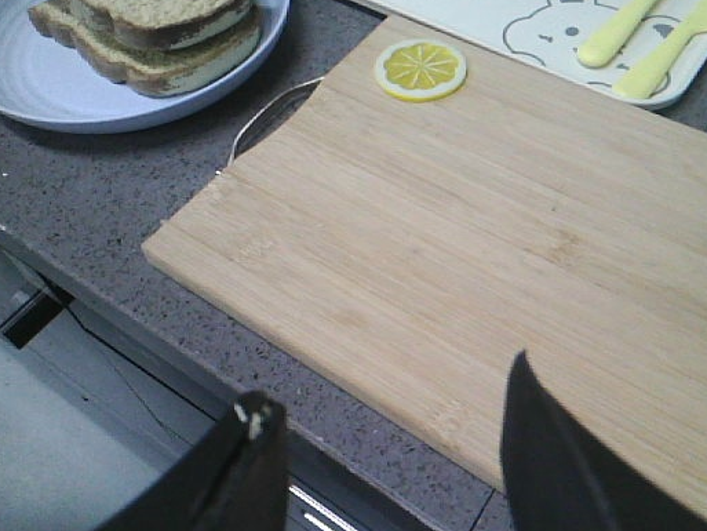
From the camera, how far is the surface at x=186, y=87, in cm? A rough figure will do. 44 centimeters
what's the real distance the surface at x=99, y=501 to the surface at x=186, y=87
Use cm. A rough figure will do. 93 centimeters
How far does the surface at x=135, y=4 lie from the point of view of this shot, in cm? A rough figure will do. 42 centimeters
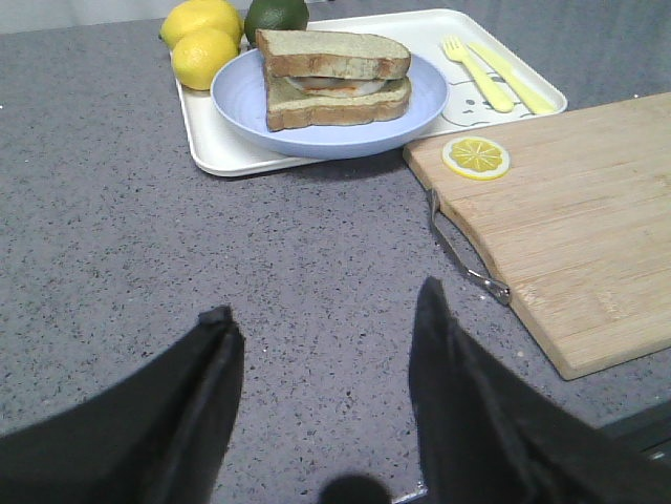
From the camera, how far is the surface at x=429, y=473, in cm? A rough figure will do. 11 centimeters
what's the real distance the surface at x=101, y=225 to the surface at x=549, y=292
Use cm. A rough figure will do. 33 centimeters
How far does the surface at x=549, y=292 lie from the point of view of this shot, in cm? A rough figure will do. 35 centimeters
